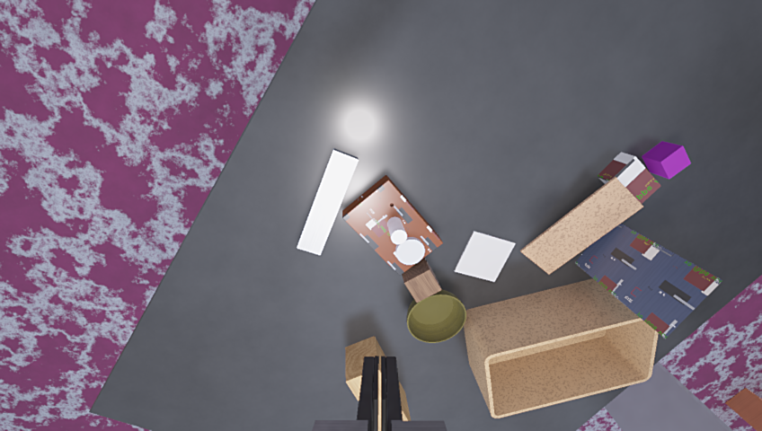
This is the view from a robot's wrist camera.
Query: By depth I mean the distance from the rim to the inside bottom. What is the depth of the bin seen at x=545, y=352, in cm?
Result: Around 9 cm.
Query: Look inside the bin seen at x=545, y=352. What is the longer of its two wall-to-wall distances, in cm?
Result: Around 24 cm.
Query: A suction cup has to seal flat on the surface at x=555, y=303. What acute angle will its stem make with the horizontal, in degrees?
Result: Around 0 degrees.
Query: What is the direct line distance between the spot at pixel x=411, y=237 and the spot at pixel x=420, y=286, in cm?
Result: Around 7 cm.
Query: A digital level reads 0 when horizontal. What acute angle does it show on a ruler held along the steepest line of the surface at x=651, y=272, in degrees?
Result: Around 90 degrees.
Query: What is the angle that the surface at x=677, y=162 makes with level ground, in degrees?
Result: Around 0 degrees.
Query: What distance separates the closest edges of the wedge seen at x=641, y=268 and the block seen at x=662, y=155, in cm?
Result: Around 8 cm.
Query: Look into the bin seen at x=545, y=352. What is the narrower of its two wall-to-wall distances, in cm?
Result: Around 12 cm.
